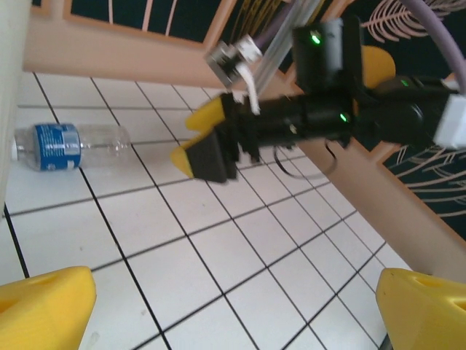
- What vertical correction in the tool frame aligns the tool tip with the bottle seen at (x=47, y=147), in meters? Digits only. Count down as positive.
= 0.053
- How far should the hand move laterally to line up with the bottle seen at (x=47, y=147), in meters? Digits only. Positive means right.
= -0.232
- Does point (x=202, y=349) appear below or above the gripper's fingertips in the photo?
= below
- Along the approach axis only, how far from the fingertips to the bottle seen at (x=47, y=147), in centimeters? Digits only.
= 26.4
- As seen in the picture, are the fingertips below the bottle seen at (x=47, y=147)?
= yes
